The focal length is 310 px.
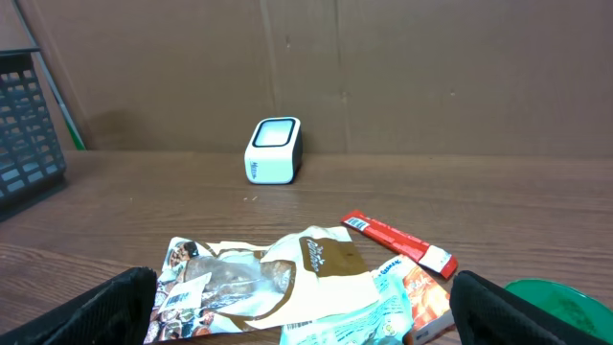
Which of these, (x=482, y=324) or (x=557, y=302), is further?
(x=557, y=302)

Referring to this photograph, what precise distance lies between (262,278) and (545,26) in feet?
1.77

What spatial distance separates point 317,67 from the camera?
61.0 centimetres

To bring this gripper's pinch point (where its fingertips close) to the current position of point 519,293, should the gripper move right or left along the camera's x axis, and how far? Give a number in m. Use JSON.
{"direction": "right", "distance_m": 0.140}

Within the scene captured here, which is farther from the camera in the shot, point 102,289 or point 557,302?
point 557,302

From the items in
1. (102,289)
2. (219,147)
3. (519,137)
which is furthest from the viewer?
(219,147)

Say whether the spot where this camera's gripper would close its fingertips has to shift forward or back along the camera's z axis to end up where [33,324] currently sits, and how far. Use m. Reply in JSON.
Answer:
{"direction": "back", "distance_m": 0.034}

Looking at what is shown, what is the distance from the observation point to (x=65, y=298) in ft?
1.20

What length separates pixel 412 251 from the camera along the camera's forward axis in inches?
13.80

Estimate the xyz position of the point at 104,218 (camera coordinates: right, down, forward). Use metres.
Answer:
(-0.345, 0.081, 0.536)

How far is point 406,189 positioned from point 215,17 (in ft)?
1.68

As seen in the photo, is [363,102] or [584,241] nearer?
[584,241]

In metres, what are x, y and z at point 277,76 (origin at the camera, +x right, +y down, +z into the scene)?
(-0.055, -0.198, 0.647)

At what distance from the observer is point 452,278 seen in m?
0.32

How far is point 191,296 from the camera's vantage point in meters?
0.29

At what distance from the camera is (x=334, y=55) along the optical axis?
0.59m

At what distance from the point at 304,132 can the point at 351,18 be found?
244 millimetres

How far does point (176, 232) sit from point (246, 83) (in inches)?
14.23

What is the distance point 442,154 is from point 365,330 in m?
0.44

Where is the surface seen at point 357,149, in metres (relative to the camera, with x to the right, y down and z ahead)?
(0.114, -0.047, 0.656)

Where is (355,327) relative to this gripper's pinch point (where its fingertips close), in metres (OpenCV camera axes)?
(0.042, 0.090, 0.153)

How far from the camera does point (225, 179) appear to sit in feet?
2.03

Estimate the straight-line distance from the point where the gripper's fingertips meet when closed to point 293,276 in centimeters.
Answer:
22.2

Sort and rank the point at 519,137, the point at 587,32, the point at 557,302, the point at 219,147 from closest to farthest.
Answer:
the point at 557,302
the point at 587,32
the point at 519,137
the point at 219,147

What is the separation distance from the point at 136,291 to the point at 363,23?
568 millimetres

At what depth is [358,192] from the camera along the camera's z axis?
51.0cm

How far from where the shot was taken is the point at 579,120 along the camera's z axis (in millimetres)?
498
